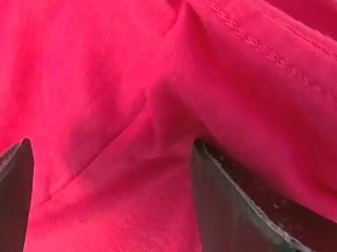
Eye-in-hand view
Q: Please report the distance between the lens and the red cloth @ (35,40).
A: 16.1 cm.
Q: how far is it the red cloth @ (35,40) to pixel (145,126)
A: 5.0 cm.
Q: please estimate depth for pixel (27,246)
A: 17.4 cm.
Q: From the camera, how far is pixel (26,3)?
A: 16.1 cm.
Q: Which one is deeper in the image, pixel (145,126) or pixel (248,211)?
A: Pixel (145,126).
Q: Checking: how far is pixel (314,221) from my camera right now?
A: 9.0 cm.
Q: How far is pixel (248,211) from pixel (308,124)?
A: 5.2 cm.
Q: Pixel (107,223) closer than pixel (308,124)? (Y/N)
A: N.
